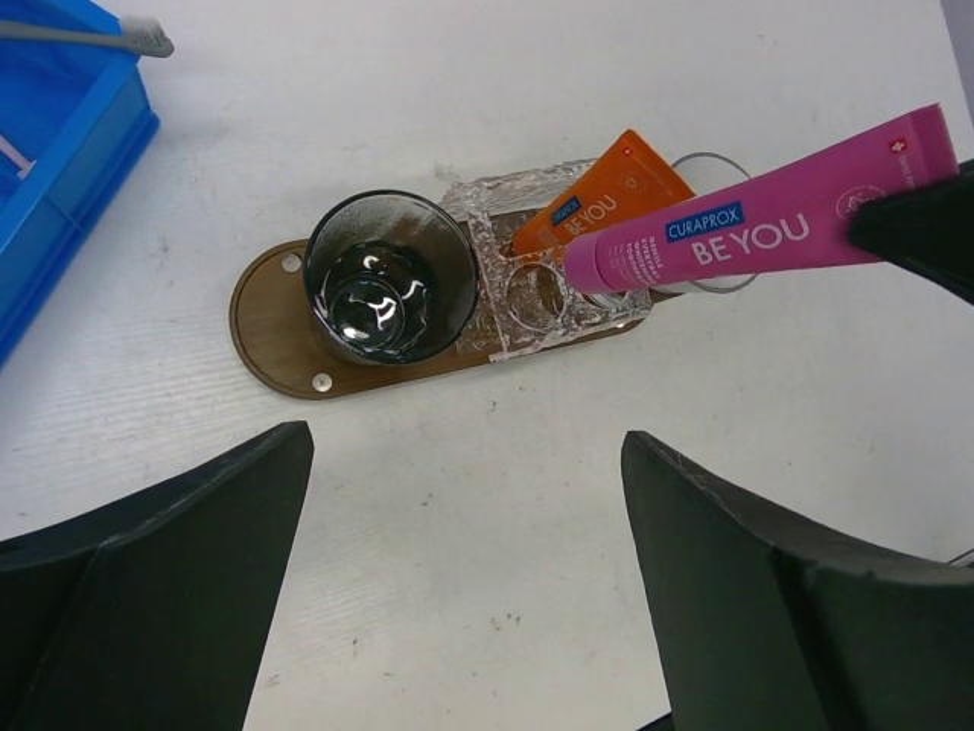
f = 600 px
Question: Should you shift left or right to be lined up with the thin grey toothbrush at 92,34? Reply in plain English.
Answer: Relative to my fingers, the thin grey toothbrush at 92,34 is on my left.

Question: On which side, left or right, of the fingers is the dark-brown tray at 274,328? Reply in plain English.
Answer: Relative to the end effector, the dark-brown tray at 274,328 falls on the left.

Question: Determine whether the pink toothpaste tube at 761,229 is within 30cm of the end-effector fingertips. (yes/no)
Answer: yes

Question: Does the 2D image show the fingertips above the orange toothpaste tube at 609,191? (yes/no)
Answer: No.

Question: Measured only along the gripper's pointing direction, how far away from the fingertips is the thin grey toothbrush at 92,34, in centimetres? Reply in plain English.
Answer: Depth-wise, along the approach, the thin grey toothbrush at 92,34 lies in front of the fingers by 22.8cm.

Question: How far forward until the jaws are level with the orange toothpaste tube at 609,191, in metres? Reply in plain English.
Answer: Projected onto the approach axis, the distance from the fingertips to the orange toothpaste tube at 609,191 comes to 0.188m.

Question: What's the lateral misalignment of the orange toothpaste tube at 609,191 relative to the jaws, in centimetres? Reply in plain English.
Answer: In the left-right direction, the orange toothpaste tube at 609,191 is displaced from the claw by 6.7cm to the right.

